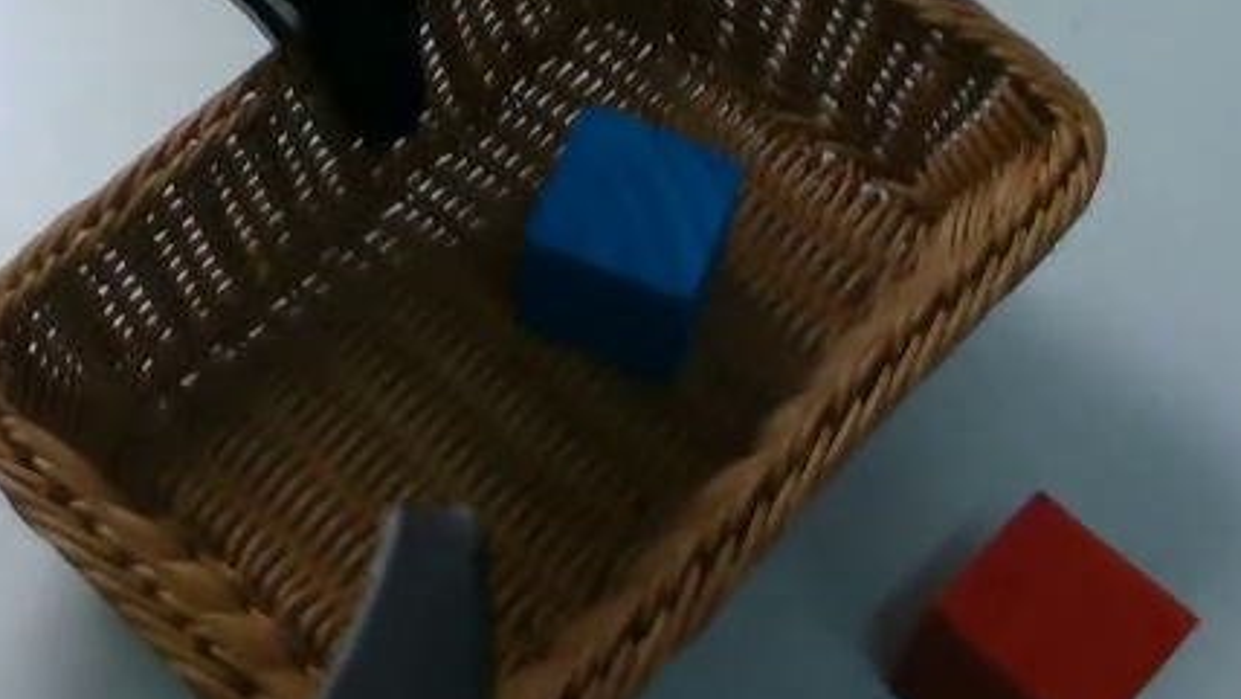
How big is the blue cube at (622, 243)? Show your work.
True size ~ 6.9 cm
Edges: (586, 352), (661, 130)
Apparent size = sqrt((661 - 586)**2 + (352 - 130)**2) = 234 px
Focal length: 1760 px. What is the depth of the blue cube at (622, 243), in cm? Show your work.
Distance = focal length * true size / apparent size = 1760 * 6.9 / 234 = 51.9 cm
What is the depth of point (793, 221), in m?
0.568
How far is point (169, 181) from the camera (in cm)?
50.2
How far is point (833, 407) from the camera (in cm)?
45.9
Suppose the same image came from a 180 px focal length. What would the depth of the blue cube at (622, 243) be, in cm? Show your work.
Distance = focal length * true size / apparent size = 180 * 6.9 / 234 = 5.3 cm
